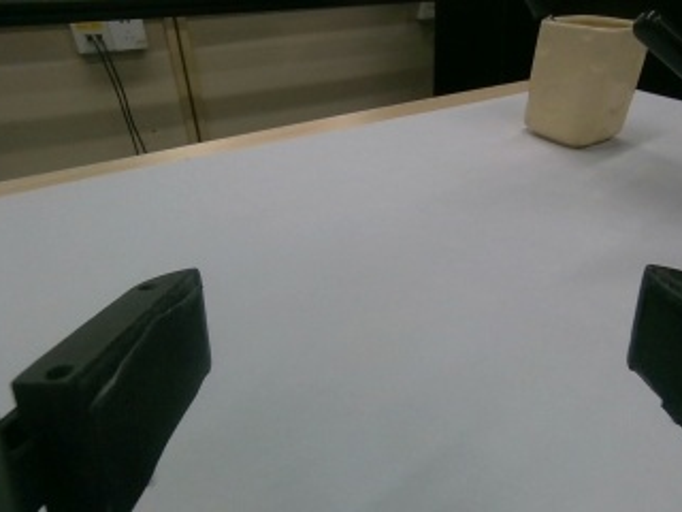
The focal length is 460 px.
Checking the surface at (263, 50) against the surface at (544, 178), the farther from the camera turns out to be the surface at (263, 50).
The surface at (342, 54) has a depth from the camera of 1.65 meters.
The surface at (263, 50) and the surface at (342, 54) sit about 0.30 meters from each other.
